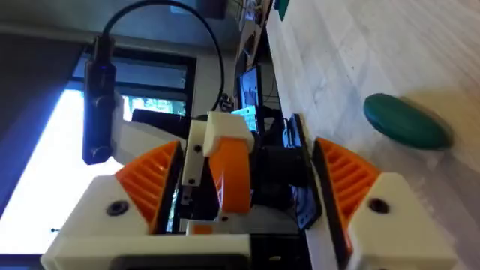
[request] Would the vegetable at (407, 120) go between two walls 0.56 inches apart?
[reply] Nope.
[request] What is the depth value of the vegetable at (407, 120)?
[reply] Approx. 8.5 inches.
